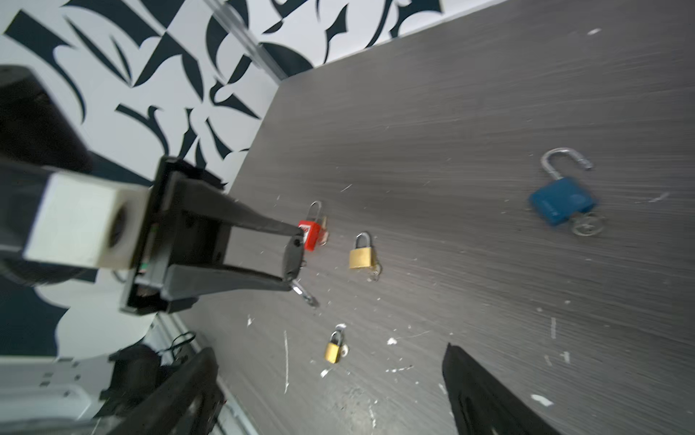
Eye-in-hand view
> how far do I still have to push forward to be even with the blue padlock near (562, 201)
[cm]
approx. 15.5 centimeters
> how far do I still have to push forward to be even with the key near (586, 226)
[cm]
approx. 13.7 centimeters
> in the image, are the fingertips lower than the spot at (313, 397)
no
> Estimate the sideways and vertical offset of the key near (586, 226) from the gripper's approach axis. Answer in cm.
right 24.2 centimeters; down 2.0 centimeters
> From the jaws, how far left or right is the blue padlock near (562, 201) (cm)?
right 22.7 centimeters
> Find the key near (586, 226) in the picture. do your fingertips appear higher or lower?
lower
